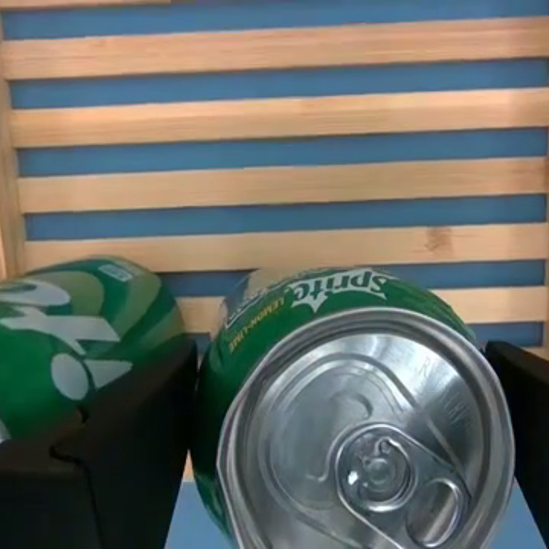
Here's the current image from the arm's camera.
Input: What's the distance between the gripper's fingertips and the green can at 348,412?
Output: Approx. 2.9 centimetres
